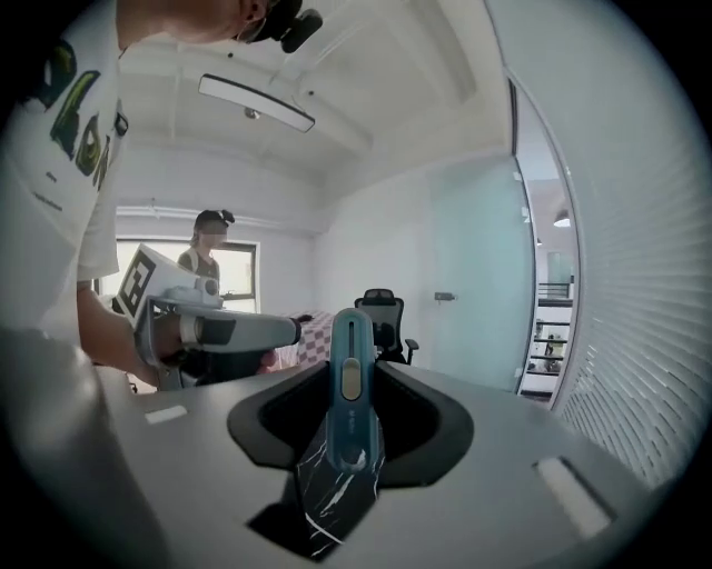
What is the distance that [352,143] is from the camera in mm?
2160

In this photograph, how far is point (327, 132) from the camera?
191.4 cm

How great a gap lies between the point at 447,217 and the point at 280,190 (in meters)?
2.685

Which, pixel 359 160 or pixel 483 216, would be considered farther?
pixel 359 160

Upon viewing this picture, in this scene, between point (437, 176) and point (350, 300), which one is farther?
point (350, 300)

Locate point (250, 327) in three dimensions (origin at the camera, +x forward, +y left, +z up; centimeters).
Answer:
(11.9, 8.5, -3.7)

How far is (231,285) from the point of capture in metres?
2.534

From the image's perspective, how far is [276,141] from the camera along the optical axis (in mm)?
2066

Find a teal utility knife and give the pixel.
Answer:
(349,400)

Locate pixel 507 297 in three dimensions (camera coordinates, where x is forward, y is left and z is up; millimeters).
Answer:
(1234, -1395, -144)

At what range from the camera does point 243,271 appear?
2.676m

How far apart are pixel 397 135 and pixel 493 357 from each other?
307.1 cm

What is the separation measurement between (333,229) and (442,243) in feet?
6.144

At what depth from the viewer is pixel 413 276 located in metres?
1.867

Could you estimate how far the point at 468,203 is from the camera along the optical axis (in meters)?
1.421

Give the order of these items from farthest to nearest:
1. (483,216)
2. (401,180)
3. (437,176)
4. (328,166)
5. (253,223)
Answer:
(328,166) → (253,223) → (401,180) → (437,176) → (483,216)

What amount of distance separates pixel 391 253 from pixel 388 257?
51 mm

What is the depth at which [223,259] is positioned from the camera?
7.894 ft
